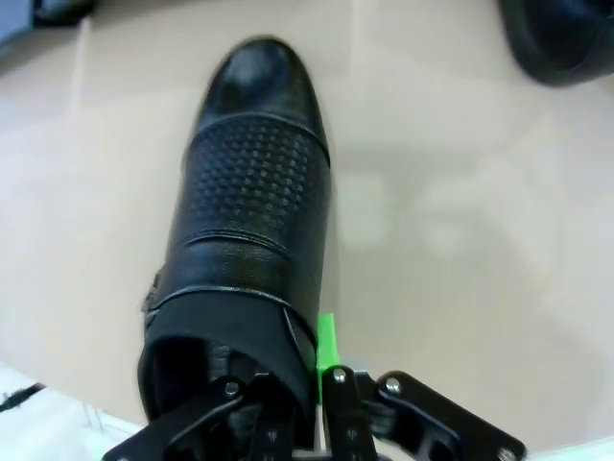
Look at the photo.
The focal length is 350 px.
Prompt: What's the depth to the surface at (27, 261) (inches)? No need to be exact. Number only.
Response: 11

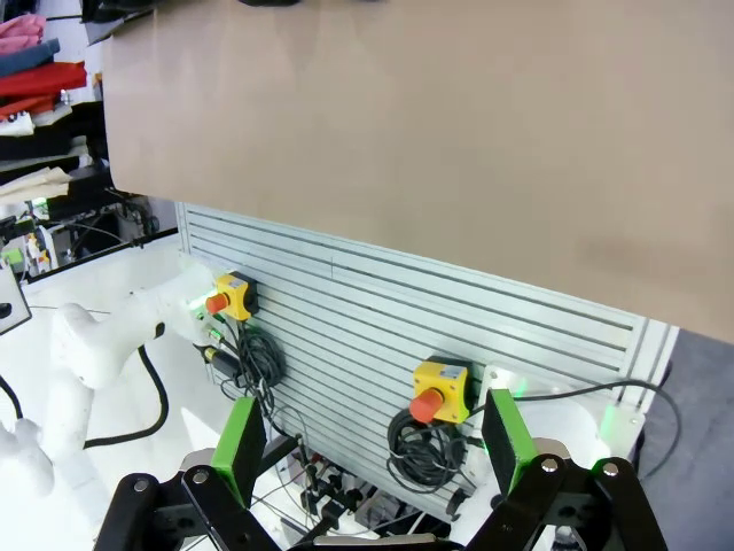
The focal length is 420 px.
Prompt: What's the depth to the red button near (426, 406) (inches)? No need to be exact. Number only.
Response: 22

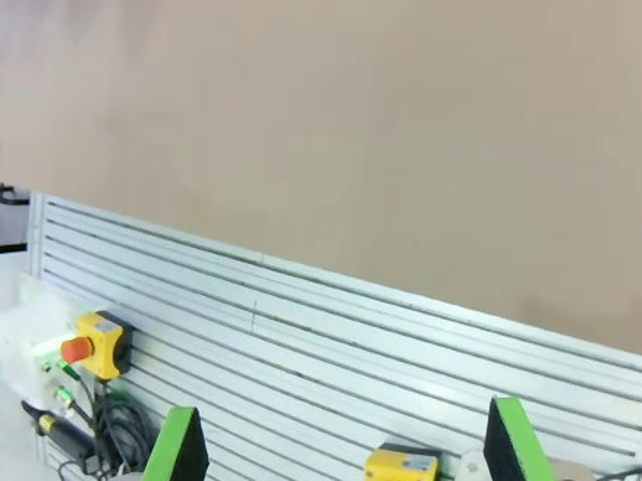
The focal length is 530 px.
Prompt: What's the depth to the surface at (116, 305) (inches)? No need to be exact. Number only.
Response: 31

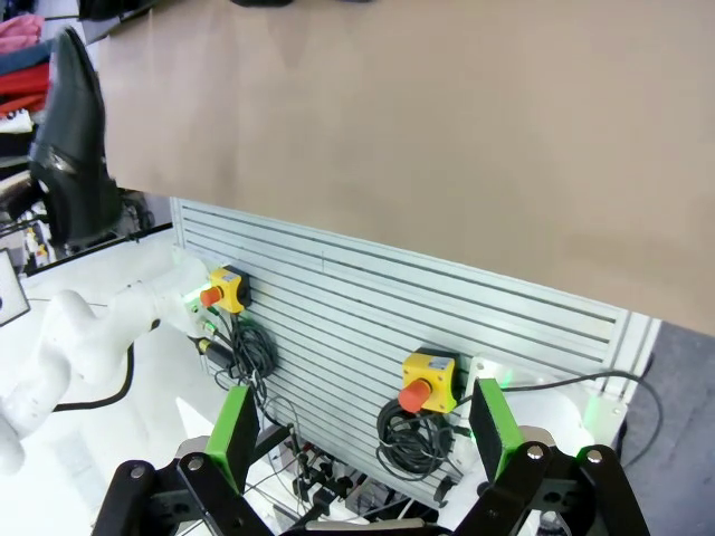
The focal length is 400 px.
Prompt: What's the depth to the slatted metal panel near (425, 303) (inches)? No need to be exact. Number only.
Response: 24

